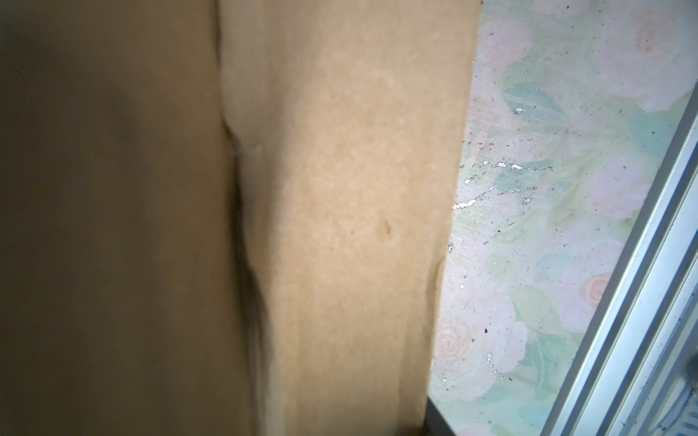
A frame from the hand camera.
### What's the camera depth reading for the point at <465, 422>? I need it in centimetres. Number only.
24.1

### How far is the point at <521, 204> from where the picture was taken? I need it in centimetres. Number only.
20.7

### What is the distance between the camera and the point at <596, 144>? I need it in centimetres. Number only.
19.7

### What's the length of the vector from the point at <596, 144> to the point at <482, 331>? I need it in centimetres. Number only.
17.1

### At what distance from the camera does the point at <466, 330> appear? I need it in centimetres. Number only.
22.7

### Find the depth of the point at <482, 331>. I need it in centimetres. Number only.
22.6

